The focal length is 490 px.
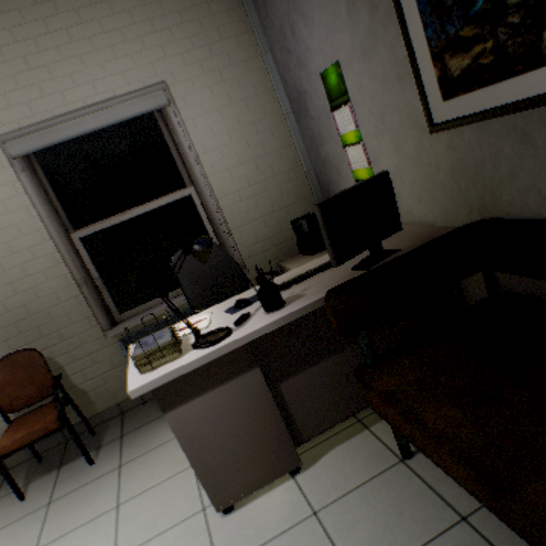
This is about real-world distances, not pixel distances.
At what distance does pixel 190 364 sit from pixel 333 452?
3.22 feet

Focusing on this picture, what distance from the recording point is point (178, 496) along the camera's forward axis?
284 cm

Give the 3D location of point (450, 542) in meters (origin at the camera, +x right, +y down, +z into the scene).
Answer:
(0.70, 1.06, 1.78)

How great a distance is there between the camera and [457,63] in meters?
2.16

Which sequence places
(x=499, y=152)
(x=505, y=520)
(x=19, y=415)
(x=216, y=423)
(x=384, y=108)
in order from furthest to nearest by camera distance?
1. (x=19, y=415)
2. (x=384, y=108)
3. (x=216, y=423)
4. (x=499, y=152)
5. (x=505, y=520)

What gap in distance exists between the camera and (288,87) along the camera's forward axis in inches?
163

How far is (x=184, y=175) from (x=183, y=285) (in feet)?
4.20

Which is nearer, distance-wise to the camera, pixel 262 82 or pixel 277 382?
pixel 277 382

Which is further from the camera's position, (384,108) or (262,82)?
(262,82)

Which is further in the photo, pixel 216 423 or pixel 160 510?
pixel 160 510

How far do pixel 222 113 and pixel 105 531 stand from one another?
3.31 metres

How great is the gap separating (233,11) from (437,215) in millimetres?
2707

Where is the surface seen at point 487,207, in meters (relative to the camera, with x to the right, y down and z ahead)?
(1.08, -0.32, 2.36)

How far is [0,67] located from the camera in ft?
12.9

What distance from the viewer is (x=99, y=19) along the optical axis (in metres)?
4.07

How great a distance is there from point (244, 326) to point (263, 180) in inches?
92.6

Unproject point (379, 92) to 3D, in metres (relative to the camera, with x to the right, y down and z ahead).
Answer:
(0.64, -1.05, 2.87)

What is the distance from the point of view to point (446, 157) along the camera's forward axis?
8.25ft

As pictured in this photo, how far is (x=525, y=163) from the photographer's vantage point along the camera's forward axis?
2.02 metres

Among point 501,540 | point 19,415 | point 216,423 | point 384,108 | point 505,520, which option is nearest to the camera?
point 505,520

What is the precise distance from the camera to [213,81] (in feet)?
14.2

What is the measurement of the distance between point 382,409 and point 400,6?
1892 millimetres

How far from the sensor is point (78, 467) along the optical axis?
3.75 meters
